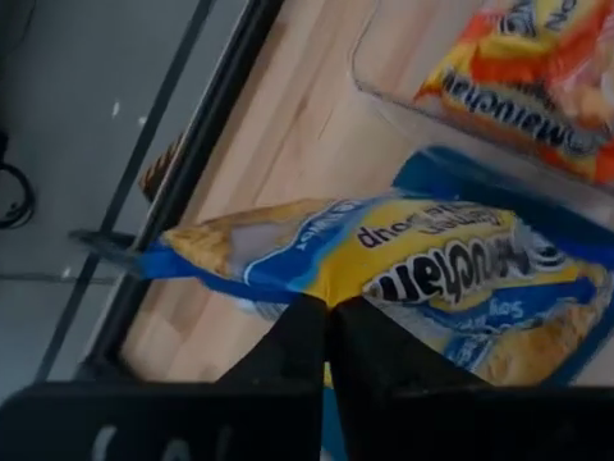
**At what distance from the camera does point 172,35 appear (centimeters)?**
158.4 centimetres

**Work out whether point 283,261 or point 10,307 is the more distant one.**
Point 10,307

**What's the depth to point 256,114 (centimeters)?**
36.2 centimetres

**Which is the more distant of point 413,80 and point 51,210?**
Point 51,210

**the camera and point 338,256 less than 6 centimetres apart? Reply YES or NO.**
NO

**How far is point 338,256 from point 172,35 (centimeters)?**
174.5 centimetres

